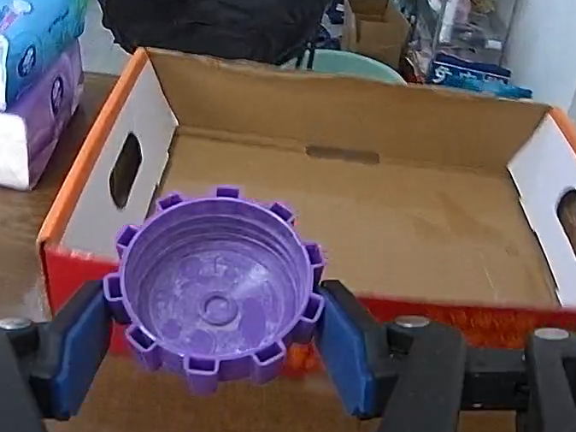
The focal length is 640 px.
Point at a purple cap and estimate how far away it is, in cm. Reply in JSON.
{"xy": [214, 290], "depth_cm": 15.8}
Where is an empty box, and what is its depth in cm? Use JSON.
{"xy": [475, 114], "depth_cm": 46.9}
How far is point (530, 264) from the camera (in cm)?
39.9
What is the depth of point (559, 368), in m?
0.080
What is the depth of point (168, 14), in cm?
163.9
